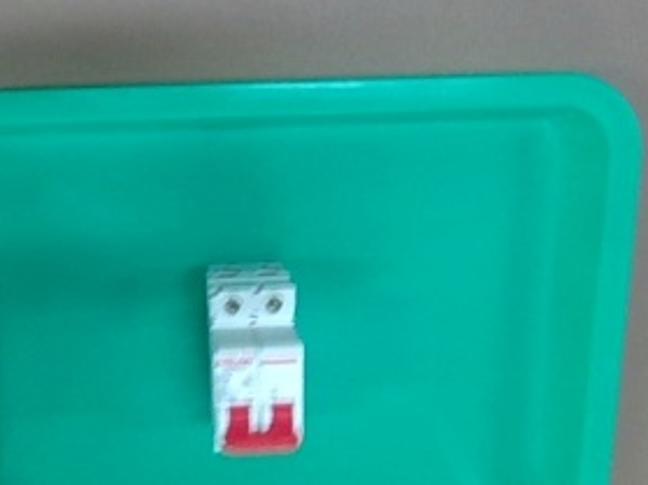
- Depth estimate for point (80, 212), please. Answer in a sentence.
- That's 39.5 centimeters.
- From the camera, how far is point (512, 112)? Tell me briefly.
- 40.8 centimeters or so.
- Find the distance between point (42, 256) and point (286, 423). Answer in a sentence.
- My estimate is 13.4 centimeters.
